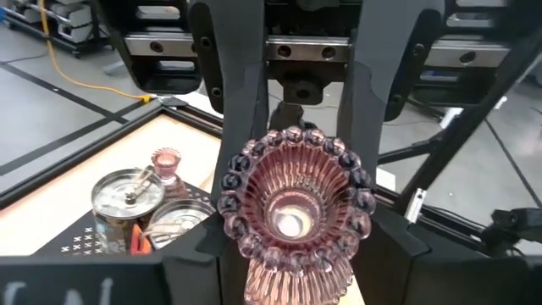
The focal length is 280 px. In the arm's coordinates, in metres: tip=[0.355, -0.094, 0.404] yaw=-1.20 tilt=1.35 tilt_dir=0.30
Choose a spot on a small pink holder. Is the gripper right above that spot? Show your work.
Small pink holder: at (165, 165)
Spot straight below the gripper: below the image
Gap right in the image ≈ -0.101 m
Gap up in the image ≈ 0.197 m
Image right, in the arm's axes = (cos(yaw), sin(yaw)) = (cos(-1.20), sin(-1.20)) = (0.362, -0.932)
Image up, in the arm's axes = (-sin(yaw), cos(yaw)) = (0.932, 0.362)
Move = gap right × image right + gap up × image up = -0.101 × (0.362, -0.932) + 0.197 × (0.932, 0.362) = (0.147, 0.165) m
Target = tip + move = (0.355, -0.094) + (0.147, 0.165) = (0.502, 0.071) m
Length of the move = √(0.147² + 0.165²) = 0.221 m
Lined up (within 0.02 m)? 0.221 ≥ 0.02, so no
